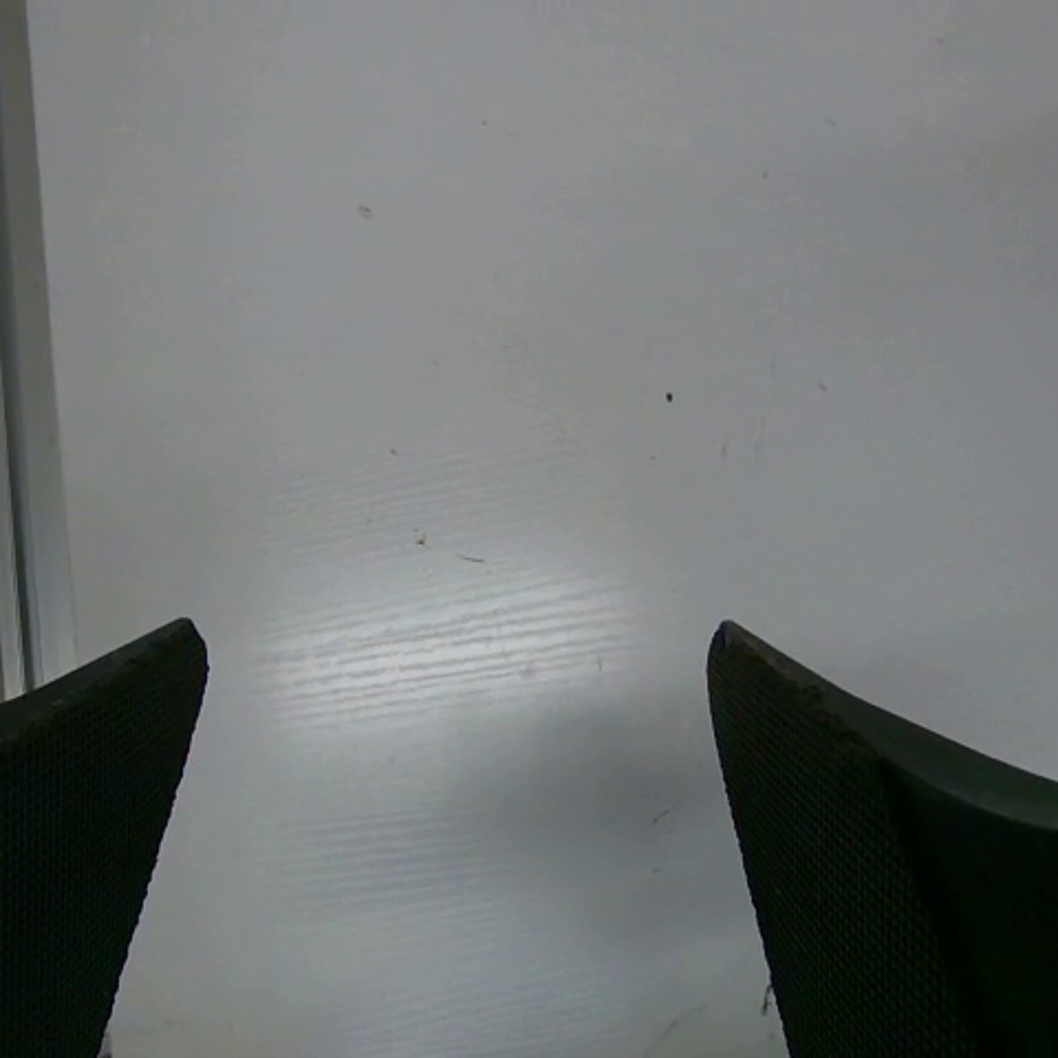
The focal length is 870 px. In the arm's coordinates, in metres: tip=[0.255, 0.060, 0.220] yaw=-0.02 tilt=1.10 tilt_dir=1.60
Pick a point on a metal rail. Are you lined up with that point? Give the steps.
Metal rail: at (9, 375)
Where the gripper would land if it went straight down: (517, 687)
Error right in the picture ≈ -0.242 m
Error up in the picture ≈ 0.144 m
Picture right, in the arm's axes = (cos(yaw), sin(yaw)) = (cos(-0.02), sin(-0.02)) = (1.000, -0.020)
Picture up, in the arm's axes = (-sin(yaw), cos(yaw)) = (0.020, 1.000)
Move = error right × picture right + error up × picture up = -0.242 × (1.000, -0.020) + 0.144 × (0.020, 1.000) = (-0.239, 0.149) m
Target = tip + move = (0.255, 0.060) + (-0.239, 0.149) = (0.016, 0.209) m
Length of the move = √((-0.239)² + 0.149²) = 0.282 m
Lined up (within 0.02 m)? 0.282 ≥ 0.02, so no
